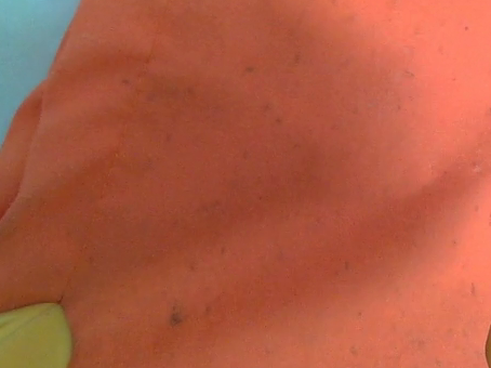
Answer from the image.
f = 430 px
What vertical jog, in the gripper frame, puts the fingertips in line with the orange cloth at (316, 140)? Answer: Up: 3.1 centimeters.
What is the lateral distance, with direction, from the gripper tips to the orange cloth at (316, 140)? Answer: Right: 1.0 centimeters.
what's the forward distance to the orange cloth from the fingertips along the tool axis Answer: Approx. 3.6 centimeters.
